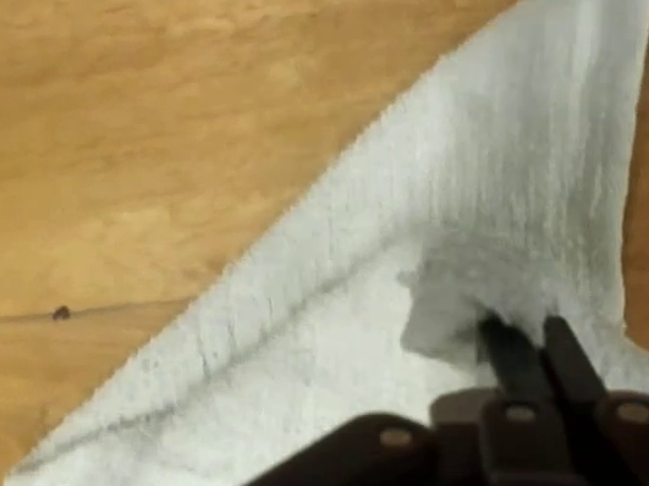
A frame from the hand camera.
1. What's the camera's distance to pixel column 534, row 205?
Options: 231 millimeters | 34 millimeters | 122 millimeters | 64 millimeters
231 millimeters
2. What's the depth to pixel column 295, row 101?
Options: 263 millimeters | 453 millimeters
263 millimeters
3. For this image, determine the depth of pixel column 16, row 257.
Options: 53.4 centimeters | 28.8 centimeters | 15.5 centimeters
28.8 centimeters
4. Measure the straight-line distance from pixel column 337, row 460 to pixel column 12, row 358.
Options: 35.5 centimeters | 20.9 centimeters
20.9 centimeters
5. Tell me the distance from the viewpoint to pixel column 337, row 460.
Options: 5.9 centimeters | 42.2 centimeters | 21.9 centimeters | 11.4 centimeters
11.4 centimeters
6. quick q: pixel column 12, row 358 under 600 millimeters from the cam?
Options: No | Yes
Yes
